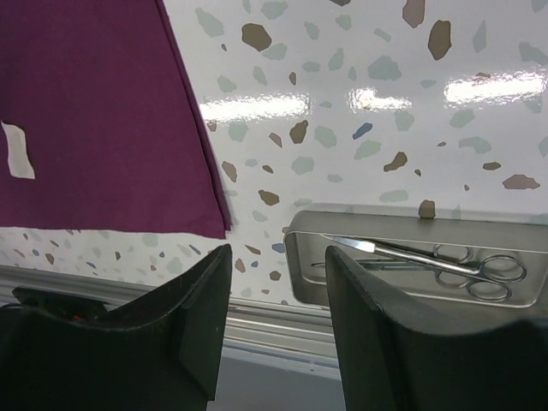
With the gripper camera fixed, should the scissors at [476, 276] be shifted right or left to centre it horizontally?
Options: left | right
left
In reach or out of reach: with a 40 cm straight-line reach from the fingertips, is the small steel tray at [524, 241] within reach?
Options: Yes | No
Yes
